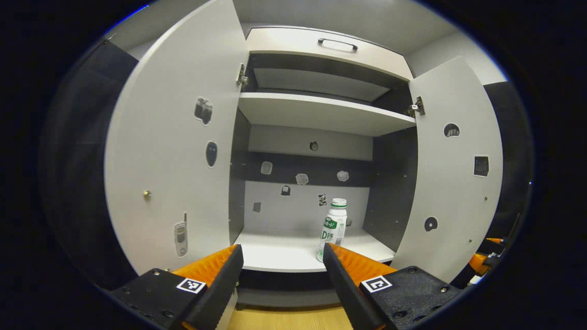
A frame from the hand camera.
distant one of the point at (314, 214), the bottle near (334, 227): point at (314, 214)
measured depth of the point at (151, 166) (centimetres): 10.3
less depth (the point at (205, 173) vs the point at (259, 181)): point at (205, 173)
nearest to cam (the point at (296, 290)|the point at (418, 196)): point at (418, 196)
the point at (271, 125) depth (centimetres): 59.0
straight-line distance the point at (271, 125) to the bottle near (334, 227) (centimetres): 44.7
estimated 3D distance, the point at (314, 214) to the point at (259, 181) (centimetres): 25.9
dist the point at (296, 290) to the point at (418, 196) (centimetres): 50.7
